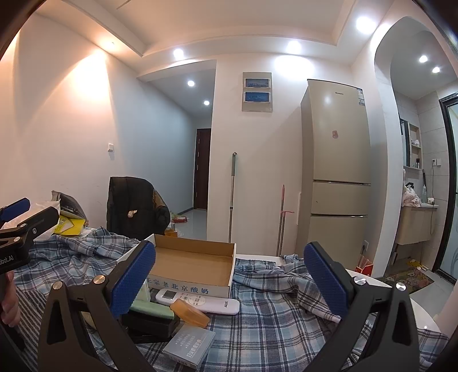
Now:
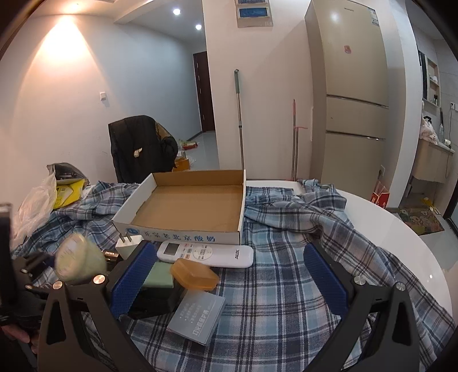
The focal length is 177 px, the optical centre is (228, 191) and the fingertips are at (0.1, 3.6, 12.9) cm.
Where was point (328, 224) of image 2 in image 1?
[302, 283]
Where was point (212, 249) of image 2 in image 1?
[205, 299]
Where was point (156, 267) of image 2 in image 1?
[155, 303]
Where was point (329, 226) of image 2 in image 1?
[303, 284]
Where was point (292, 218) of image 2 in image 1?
[273, 281]
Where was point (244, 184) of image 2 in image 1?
[234, 256]
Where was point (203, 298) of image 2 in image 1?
[196, 331]
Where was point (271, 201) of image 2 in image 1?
[256, 269]
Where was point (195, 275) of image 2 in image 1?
[192, 310]
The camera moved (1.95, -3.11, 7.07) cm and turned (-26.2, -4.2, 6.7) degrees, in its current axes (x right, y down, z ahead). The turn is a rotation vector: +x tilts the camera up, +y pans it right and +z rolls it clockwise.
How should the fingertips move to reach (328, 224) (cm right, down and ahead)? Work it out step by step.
Match in image 1: (302, 283)
Lens distortion: too large to triangulate
Depth by eye ≈ 21.9 cm
Right of the camera ≈ 14.2 cm
Down from the camera ≈ 4.8 cm
From the fingertips = (right, down, depth) - fingertips = (14.2, 4.8, 21.9) - (0.1, 3.6, 12.9) = (14.1, 1.2, 9.0) cm
Would closing now pinch that exact spot? no
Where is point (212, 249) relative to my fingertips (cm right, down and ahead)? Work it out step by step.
Match in image 1: (205, 299)
Lens distortion: too large to triangulate
Depth by eye ≈ 24.6 cm
Right of the camera ≈ -2.3 cm
Down from the camera ≈ 8.5 cm
From the fingertips = (right, down, depth) - fingertips = (-2.3, 8.5, 24.6) - (0.1, 3.6, 12.9) = (-2.4, 4.9, 11.7) cm
Would closing now pinch that exact spot? no
